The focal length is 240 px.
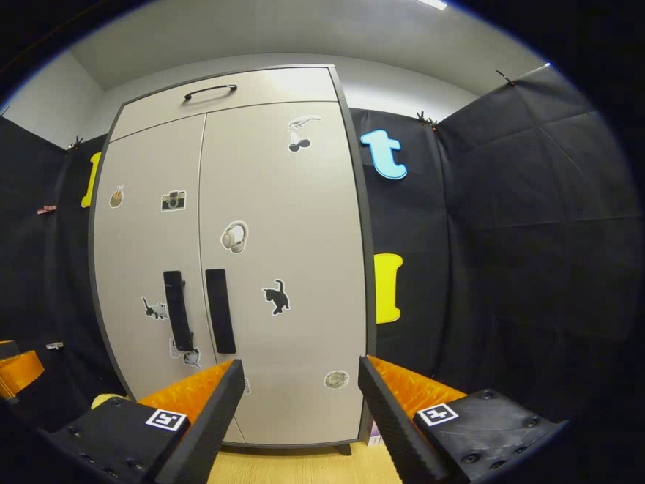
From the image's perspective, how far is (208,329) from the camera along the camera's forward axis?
13.23 inches

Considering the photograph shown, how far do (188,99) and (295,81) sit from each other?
0.24m

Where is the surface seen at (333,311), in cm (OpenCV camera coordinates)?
(1.9, 12.5, 35.9)

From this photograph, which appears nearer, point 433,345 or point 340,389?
point 340,389

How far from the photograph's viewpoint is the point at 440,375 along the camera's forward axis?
2.807ft

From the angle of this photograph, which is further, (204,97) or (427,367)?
(427,367)

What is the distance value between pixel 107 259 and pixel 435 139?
55.04 inches

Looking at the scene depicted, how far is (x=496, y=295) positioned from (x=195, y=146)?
3.514ft

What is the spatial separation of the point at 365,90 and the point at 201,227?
4.329ft

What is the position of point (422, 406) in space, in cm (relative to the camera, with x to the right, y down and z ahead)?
(4.9, 8.2, 7.4)

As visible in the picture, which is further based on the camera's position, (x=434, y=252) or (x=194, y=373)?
(x=434, y=252)

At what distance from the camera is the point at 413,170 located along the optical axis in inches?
39.59

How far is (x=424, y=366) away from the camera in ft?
3.03

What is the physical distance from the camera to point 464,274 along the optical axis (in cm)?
88.2

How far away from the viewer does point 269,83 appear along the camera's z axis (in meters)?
0.39

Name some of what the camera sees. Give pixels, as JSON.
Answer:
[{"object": "wood floor", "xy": [296, 478]}]

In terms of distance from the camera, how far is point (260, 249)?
0.36 metres

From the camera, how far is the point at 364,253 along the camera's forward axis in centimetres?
37.0
